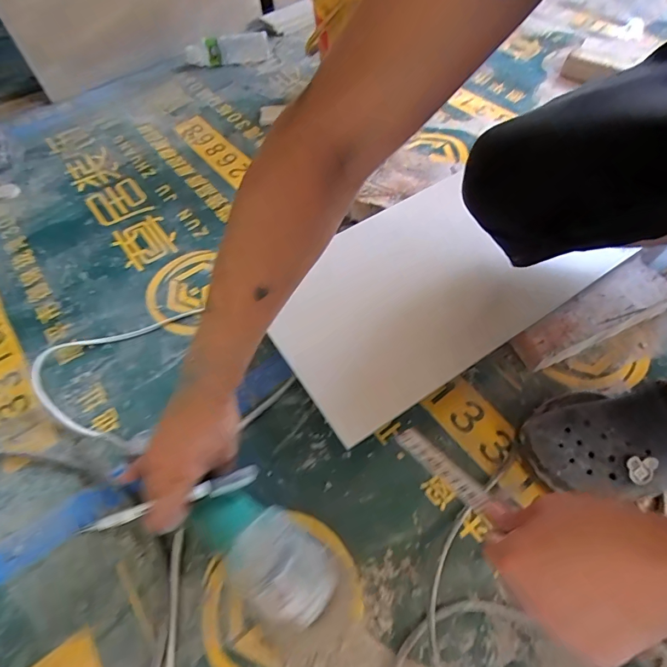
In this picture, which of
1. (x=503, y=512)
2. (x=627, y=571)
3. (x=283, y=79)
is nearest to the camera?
(x=627, y=571)

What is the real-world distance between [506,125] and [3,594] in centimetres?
73.3

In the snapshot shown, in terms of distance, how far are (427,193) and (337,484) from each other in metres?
0.459

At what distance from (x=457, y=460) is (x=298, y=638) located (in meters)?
0.248

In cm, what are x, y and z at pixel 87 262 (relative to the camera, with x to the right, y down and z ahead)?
(-40.9, -11.9, 68.1)

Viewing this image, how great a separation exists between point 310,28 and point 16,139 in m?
0.785

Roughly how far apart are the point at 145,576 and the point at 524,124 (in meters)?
0.627

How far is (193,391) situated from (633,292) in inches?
21.97

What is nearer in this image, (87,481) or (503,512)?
(503,512)

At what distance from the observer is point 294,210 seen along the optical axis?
1.021 feet

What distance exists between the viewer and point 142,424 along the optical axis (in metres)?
0.525

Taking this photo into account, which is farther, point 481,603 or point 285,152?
point 481,603

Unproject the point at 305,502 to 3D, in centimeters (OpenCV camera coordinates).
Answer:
(-3.1, 19.2, 46.3)

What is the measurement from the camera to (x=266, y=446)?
499 millimetres

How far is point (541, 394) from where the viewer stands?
522 mm

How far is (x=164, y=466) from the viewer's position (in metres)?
0.362

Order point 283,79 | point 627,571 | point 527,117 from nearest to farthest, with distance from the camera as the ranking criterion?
point 627,571 < point 527,117 < point 283,79

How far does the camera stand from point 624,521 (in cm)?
23.8

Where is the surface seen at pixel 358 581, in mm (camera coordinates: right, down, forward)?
(26, 256, 423)

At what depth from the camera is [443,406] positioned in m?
0.516

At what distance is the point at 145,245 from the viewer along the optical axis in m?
0.698

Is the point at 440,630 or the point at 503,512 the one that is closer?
the point at 503,512

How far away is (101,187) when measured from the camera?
30.90 inches
